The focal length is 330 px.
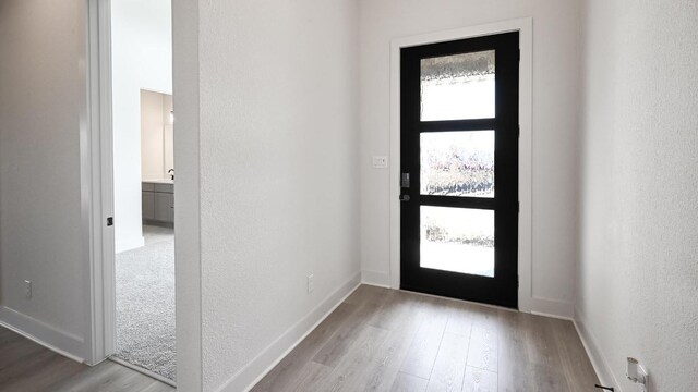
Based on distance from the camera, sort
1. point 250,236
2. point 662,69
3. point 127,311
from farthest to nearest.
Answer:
point 127,311, point 250,236, point 662,69

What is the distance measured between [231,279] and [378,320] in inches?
51.7

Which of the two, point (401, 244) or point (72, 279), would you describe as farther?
point (401, 244)

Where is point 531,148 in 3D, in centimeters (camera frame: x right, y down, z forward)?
(143, -37, 260)

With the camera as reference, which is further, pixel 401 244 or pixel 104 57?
pixel 401 244

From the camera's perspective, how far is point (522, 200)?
265 centimetres

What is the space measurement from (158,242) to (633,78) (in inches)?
226

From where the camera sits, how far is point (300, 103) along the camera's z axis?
7.41ft

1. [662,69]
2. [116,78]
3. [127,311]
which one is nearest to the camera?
[662,69]

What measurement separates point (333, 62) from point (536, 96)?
1.62 m

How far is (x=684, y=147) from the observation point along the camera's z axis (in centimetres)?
108

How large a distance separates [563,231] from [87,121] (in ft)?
10.8

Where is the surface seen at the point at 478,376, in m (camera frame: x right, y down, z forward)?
(0.72, 1.01, 1.86)

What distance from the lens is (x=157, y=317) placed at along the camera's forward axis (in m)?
2.61

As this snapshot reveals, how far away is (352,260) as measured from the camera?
3.15 m

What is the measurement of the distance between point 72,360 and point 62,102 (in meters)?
1.58

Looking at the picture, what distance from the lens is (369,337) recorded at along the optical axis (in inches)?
90.3

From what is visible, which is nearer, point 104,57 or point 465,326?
point 104,57

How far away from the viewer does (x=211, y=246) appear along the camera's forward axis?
152 centimetres

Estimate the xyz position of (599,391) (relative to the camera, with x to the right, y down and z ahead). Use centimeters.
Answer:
(130, 102, 172)

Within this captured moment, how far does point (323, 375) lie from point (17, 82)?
9.27 feet

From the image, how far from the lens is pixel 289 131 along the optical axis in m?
2.14

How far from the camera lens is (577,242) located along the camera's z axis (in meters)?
2.46
